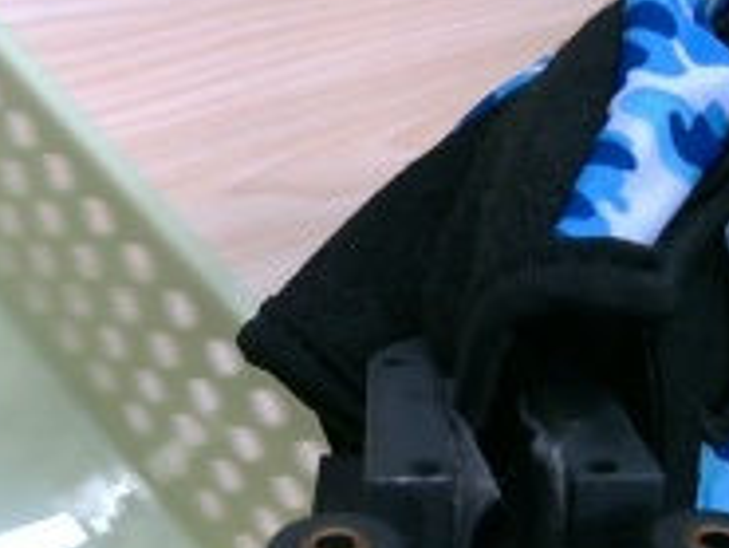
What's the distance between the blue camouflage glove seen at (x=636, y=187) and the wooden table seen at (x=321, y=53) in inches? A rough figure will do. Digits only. 13
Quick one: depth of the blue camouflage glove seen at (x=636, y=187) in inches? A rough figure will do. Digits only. 4
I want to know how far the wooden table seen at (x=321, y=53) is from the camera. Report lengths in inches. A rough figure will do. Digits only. 16
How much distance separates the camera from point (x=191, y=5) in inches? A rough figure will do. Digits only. 15
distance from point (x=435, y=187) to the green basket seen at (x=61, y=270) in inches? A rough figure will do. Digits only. 5
